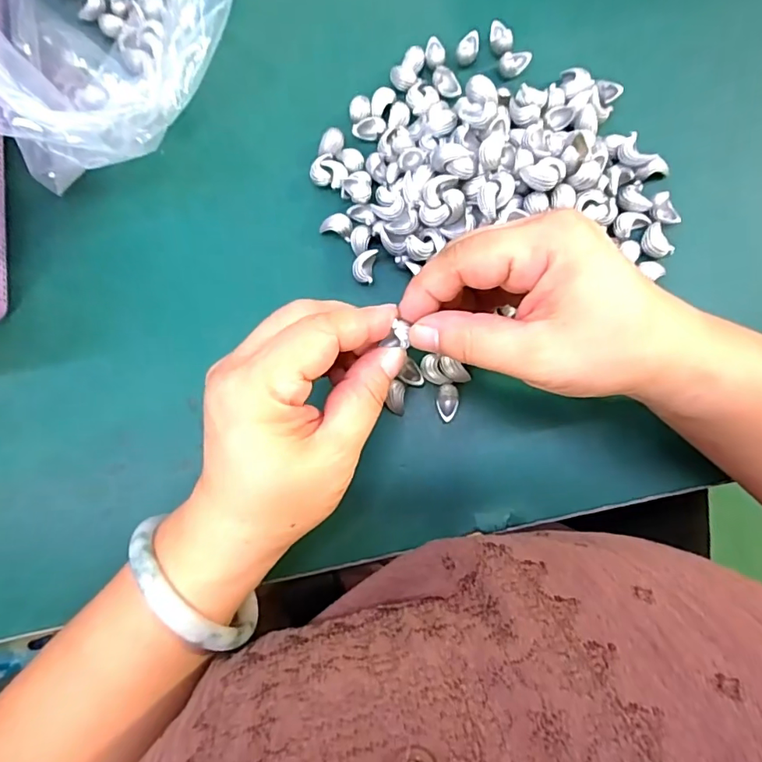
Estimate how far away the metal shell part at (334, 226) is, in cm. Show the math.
Opposite edges: (322, 222), (352, 230)
True size ≈ 1.8 cm
Size in pixels = √((352 - 322)² + (230 - 222)²) = 31 px
Focal length ≈ 500 px
Distance from the camera = focal length × true size / size in pixels = 500 × 1.8 / 31 = 29.0 cm
